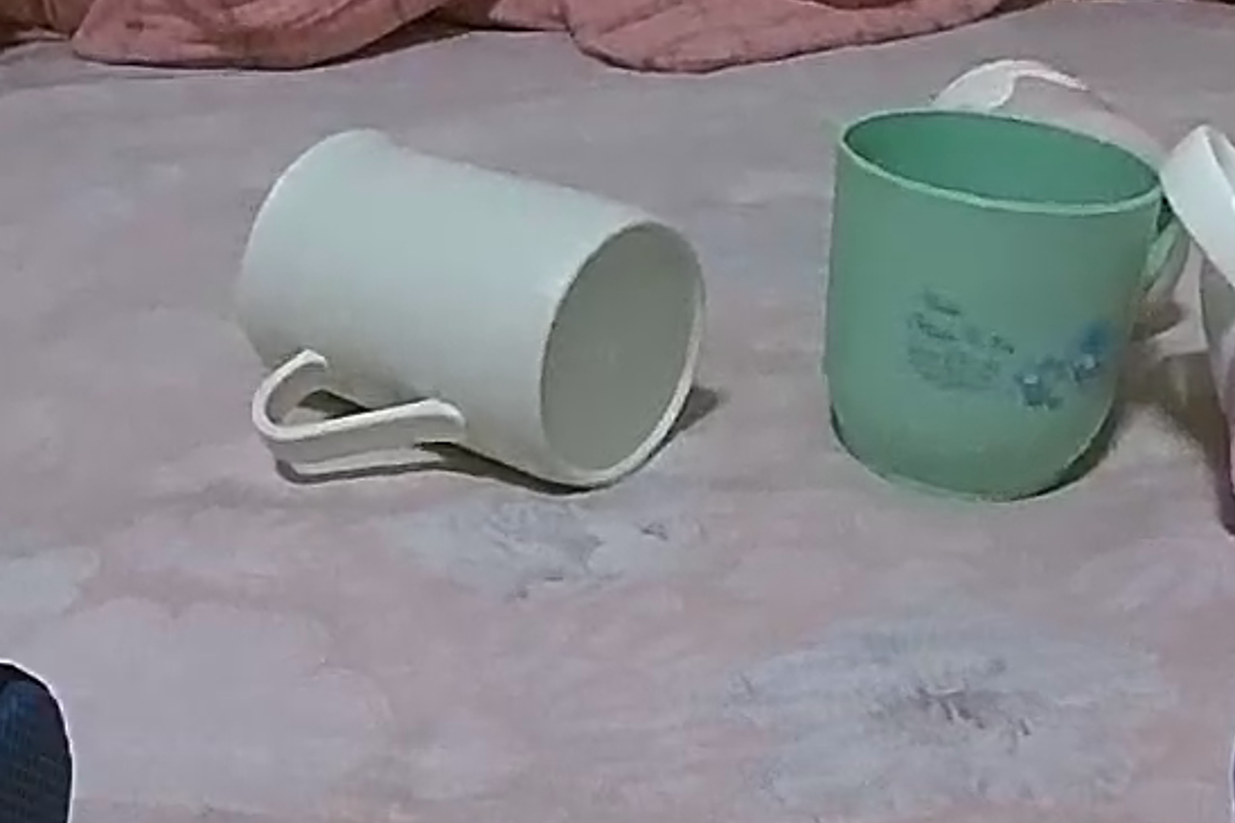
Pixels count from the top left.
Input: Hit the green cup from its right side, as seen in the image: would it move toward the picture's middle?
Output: yes
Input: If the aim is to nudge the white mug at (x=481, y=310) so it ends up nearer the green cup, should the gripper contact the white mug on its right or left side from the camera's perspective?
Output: left
